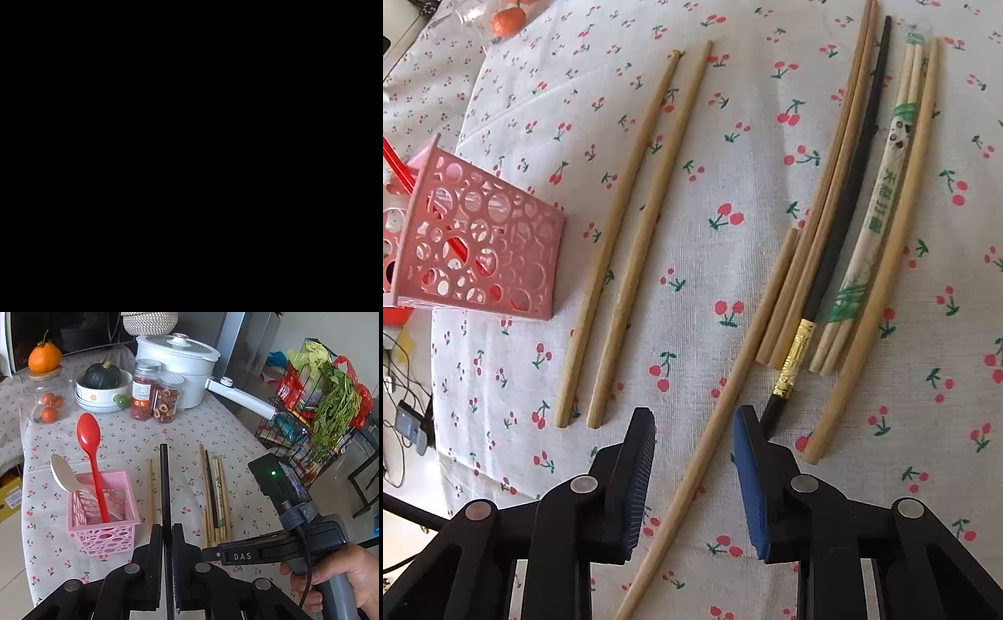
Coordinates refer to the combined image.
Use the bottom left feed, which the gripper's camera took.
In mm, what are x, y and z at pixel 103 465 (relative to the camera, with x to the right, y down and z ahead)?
(-165, -4, 348)

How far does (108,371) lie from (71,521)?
397mm

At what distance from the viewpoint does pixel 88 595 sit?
5.7 cm

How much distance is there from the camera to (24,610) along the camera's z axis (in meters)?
0.289

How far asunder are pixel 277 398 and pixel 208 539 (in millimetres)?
531

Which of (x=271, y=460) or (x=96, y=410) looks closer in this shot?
(x=271, y=460)

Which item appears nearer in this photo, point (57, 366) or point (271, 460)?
point (271, 460)

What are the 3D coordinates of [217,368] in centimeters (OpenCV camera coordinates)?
(12.1, -39.2, 70.7)

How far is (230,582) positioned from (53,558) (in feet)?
0.879

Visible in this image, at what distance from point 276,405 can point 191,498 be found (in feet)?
1.520

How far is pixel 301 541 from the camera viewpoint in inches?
5.52

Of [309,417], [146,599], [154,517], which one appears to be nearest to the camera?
[146,599]

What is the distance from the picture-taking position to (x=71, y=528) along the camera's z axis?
16.0 centimetres

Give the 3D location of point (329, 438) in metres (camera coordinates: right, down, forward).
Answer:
(0.395, -0.083, 0.438)

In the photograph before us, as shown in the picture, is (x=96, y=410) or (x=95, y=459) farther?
(x=96, y=410)

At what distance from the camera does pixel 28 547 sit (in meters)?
0.199

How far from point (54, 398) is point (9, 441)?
233 mm

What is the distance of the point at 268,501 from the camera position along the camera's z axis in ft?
1.309

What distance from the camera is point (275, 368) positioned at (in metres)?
2.294

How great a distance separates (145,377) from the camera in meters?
0.394

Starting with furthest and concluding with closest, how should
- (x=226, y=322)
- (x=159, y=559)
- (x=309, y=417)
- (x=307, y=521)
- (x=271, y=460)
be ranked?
(x=226, y=322), (x=309, y=417), (x=271, y=460), (x=307, y=521), (x=159, y=559)

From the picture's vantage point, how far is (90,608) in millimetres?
53

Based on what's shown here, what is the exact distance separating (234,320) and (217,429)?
44.5cm
